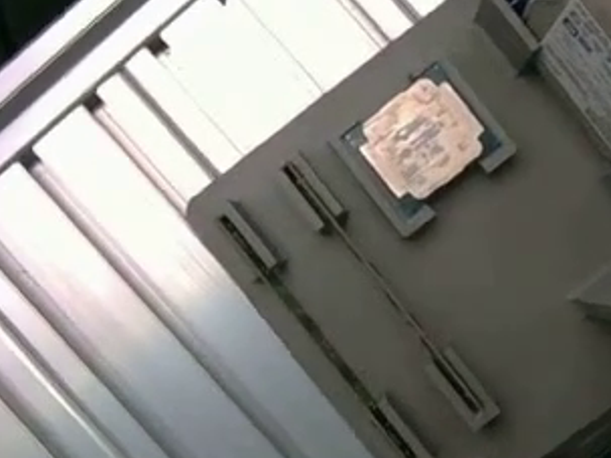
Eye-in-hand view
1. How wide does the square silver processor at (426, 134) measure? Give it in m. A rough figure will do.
around 0.05 meters
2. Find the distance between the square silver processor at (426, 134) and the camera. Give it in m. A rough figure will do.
around 0.35 meters
